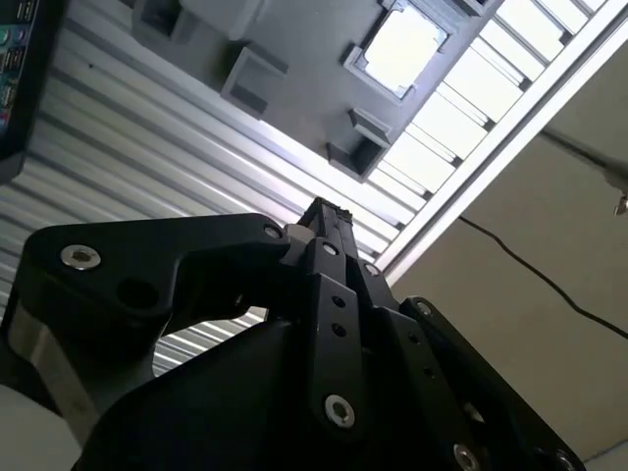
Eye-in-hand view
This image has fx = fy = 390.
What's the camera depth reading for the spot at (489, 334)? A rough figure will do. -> Somewhere near 159 cm.
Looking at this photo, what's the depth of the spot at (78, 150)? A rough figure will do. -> The depth is 33 cm.
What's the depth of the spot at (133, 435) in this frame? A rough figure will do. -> 5 cm or so.
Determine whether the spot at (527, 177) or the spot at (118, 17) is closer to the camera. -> The spot at (118, 17), it seems.
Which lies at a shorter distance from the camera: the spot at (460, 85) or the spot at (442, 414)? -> Closer: the spot at (442, 414)
